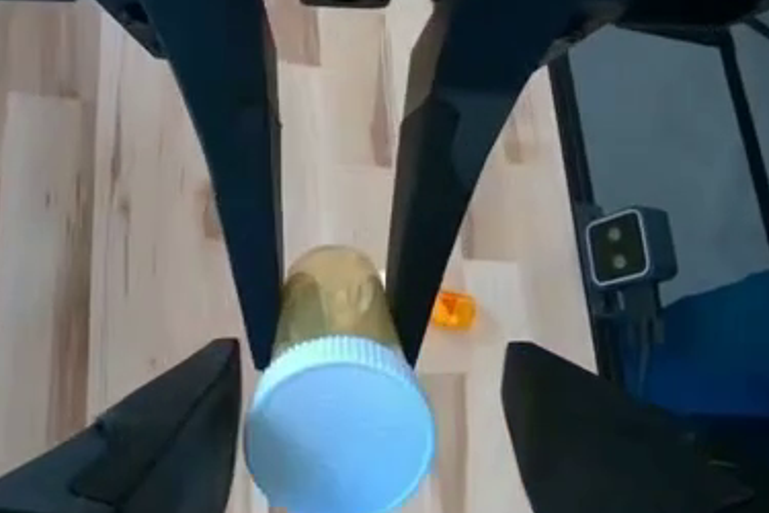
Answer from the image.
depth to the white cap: 9.1 cm
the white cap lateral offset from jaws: 0.8 cm to the left
